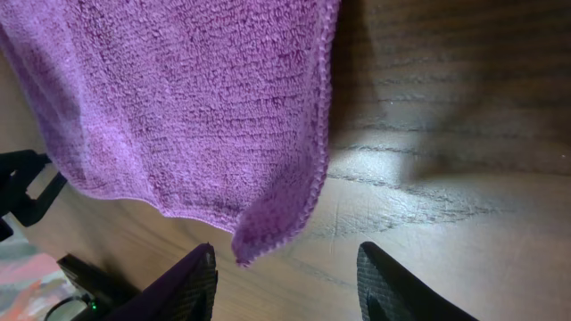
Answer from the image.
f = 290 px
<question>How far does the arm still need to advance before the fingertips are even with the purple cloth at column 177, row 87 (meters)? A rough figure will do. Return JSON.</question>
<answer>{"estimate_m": 0.07}</answer>
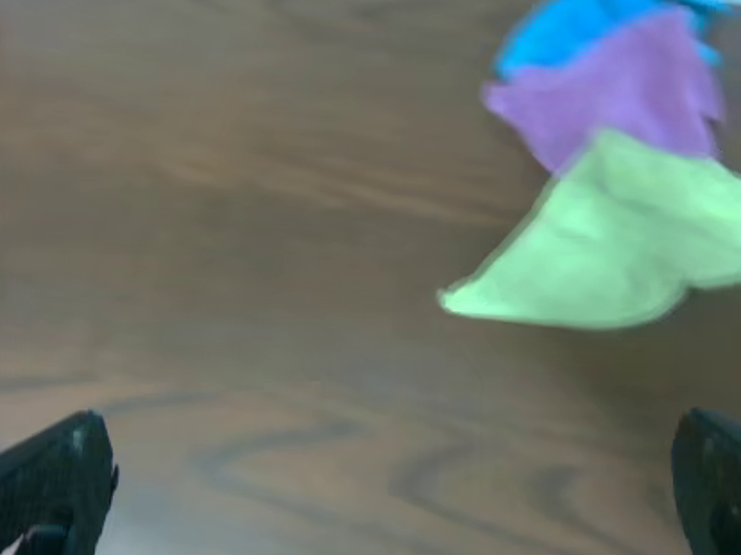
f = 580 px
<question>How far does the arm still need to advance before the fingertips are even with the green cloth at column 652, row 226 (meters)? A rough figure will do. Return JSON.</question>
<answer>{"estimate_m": 0.35}</answer>
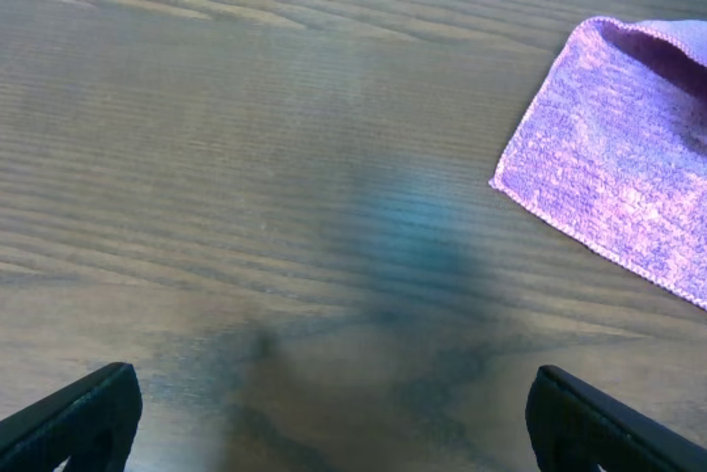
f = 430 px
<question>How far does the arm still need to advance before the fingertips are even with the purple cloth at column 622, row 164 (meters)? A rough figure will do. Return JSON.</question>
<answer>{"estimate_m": 0.15}</answer>
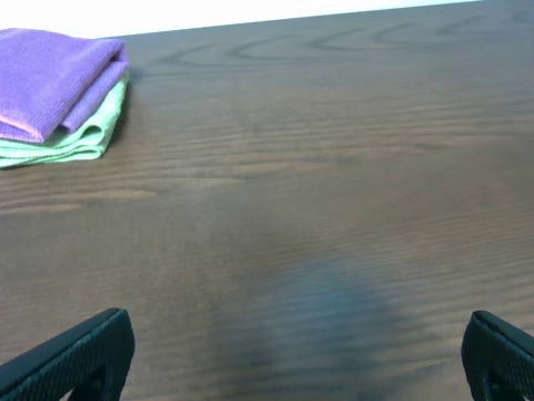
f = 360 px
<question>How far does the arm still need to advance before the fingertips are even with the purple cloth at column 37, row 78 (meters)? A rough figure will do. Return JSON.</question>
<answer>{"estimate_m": 0.28}</answer>
